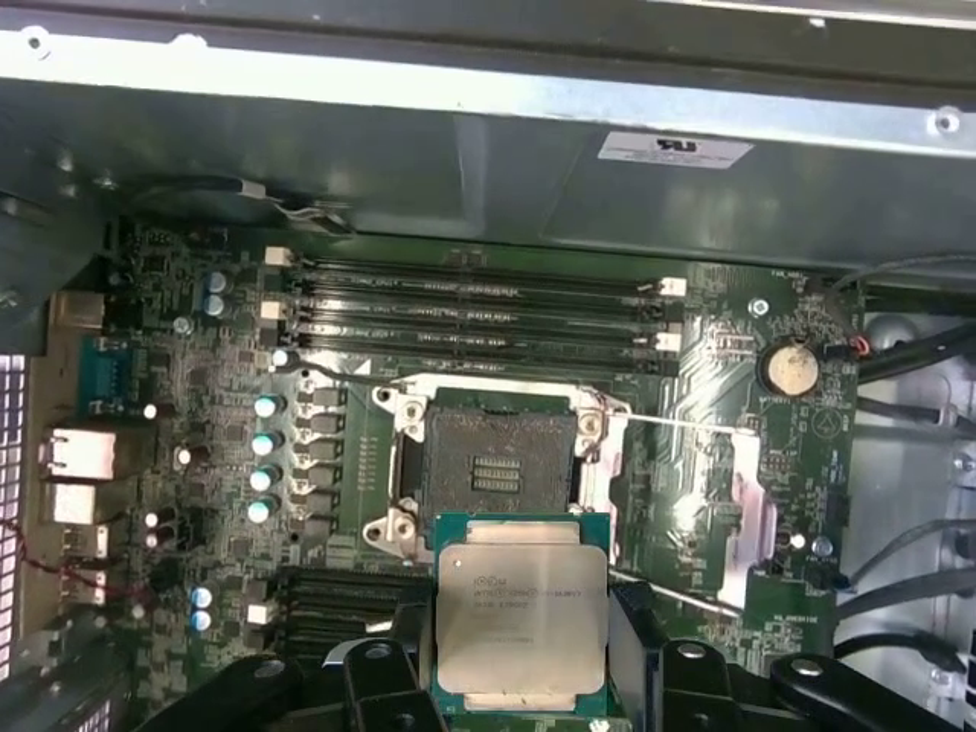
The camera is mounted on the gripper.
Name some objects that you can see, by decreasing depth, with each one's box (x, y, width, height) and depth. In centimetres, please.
- black cable: [849, 518, 127, 69]; 25.9 cm
- black cable: [857, 396, 84, 28]; 25.7 cm
- black cable: [834, 630, 133, 44]; 25.4 cm
- black cable: [859, 323, 117, 61]; 25.0 cm
- green computer motherboard: [82, 223, 775, 491]; 24.0 cm
- cylindrical capacitor: [189, 610, 23, 23]; 23.6 cm
- cylindrical capacitor: [191, 587, 23, 23]; 23.5 cm
- cylindrical capacitor: [145, 526, 32, 23]; 23.5 cm
- cylindrical capacitor: [145, 506, 32, 23]; 23.4 cm
- cylindrical capacitor: [247, 496, 34, 29]; 23.4 cm
- cylindrical capacitor: [249, 464, 35, 29]; 23.4 cm
- cylindrical capacitor: [252, 432, 32, 24]; 23.3 cm
- cylindrical capacitor: [253, 395, 34, 23]; 23.3 cm
- cylindrical capacitor: [204, 270, 25, 24]; 23.3 cm
- cylindrical capacitor: [203, 294, 23, 23]; 23.3 cm
- cylindrical capacitor: [175, 445, 35, 22]; 23.0 cm
- cylindrical capacitor: [142, 403, 35, 18]; 23.0 cm
- black cable: [837, 569, 139, 52]; 19.0 cm
- metal CPU socket: [436, 543, 172, 168]; 15.1 cm

